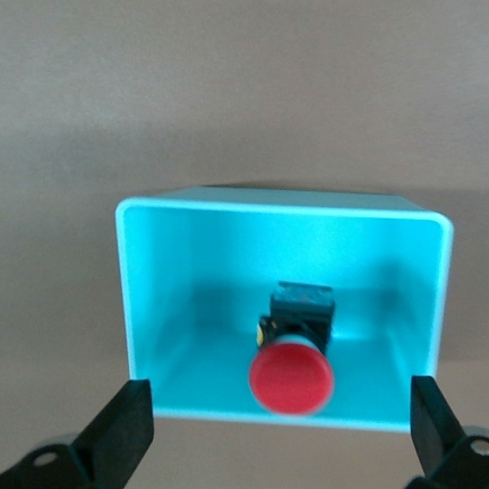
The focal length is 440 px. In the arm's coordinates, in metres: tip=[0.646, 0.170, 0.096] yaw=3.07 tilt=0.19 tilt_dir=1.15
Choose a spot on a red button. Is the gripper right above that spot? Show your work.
Red button: at (291, 377)
Going straight down, the gripper lands at: (293, 341)
Offset right in the picture ~ -0.001 m
Offset up in the picture ~ -0.016 m
Picture right, in the arm's axes = (cos(yaw), sin(yaw)) = (cos(3.07), sin(3.07)) = (-0.997, 0.072)
Picture up, in the arm's axes = (-sin(yaw), cos(yaw)) = (-0.072, -0.997)
Move = offset right * picture right + offset up * picture up = -0.001 * (-0.997, 0.072) + (-0.016) * (-0.072, -0.997) = (0.002, 0.016) m
New position = tip + move = (0.646, 0.170) + (0.002, 0.016) = (0.648, 0.186) m
Distance to move = sqrt(0.002**2 + 0.016**2) = 0.016 m
Lined up (within 0.02 m)? 0.016 < 0.02, so yes
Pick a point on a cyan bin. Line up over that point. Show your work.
Cyan bin: at (285, 208)
Going straight down, the gripper lands at: (293, 341)
Offset right in the picture ~ -0.002 m
Offset up in the picture ~ 0.058 m
Picture right, in the arm's axes = (cos(yaw), sin(yaw)) = (cos(3.07), sin(3.07)) = (-0.997, 0.072)
Picture up, in the arm's axes = (-sin(yaw), cos(yaw)) = (-0.072, -0.997)
Move = offset right * picture right + offset up * picture up = -0.002 * (-0.997, 0.072) + 0.058 * (-0.072, -0.997) = (-0.002, -0.058) m
New position = tip + move = (0.646, 0.170) + (-0.002, -0.058) = (0.644, 0.112) m
Distance to move = sqrt((-0.002)**2 + (-0.058)**2) = 0.058 m
Lined up before moving (within 0.02 m)? 0.058 >= 0.02, so no
